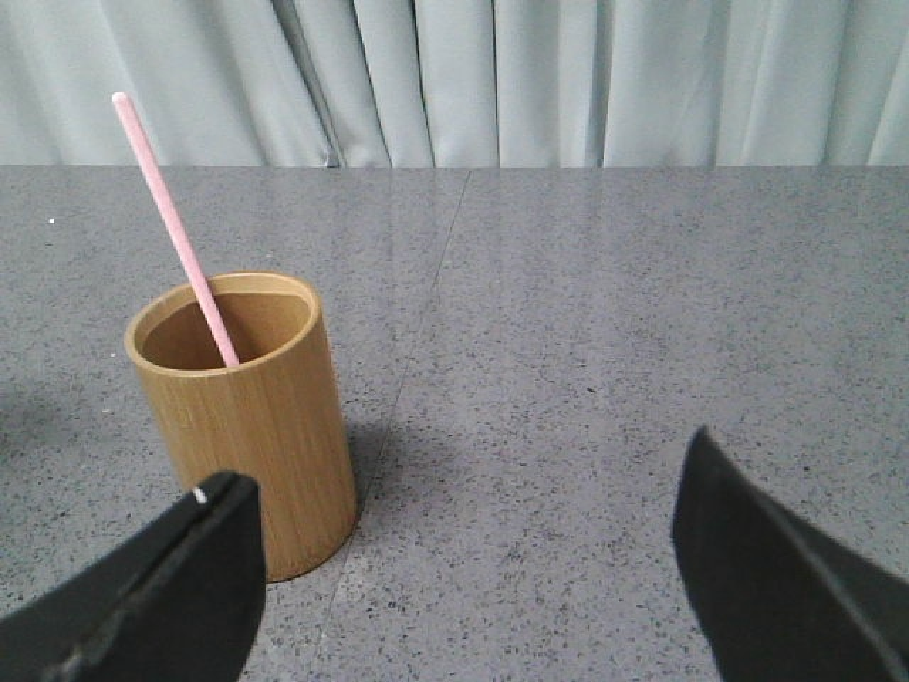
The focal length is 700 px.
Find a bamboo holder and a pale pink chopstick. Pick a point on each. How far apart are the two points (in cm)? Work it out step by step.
Bamboo holder: at (260, 418), depth ≈ 28.9 cm
Pale pink chopstick: at (121, 100), depth ≈ 30.6 cm
Gap across the image ≈ 15.0 cm
Depth gap = 30.6 - 28.9 = 1.7 cm
Straight-line distance = sqrt(gap across the image^2 + depth gap^2) = sqrt(15.0^2 + 1.7^2) = 15.1 cm
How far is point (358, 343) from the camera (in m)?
0.51
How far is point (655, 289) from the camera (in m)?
0.54
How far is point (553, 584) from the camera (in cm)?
33.4
